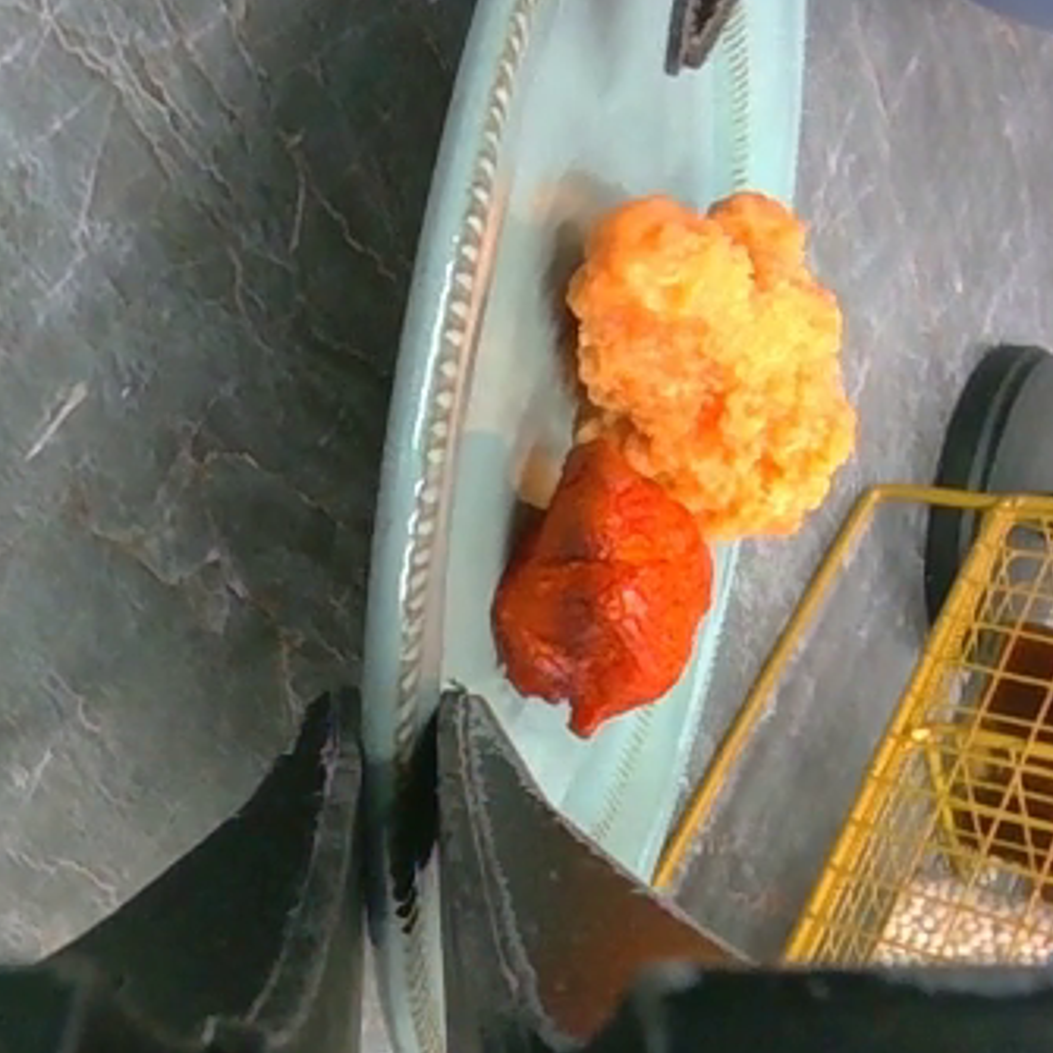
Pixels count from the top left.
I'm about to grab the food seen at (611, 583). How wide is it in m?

about 0.028 m

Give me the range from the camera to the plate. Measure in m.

about 0.202 m

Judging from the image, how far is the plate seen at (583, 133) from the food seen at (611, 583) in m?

about 0.069 m

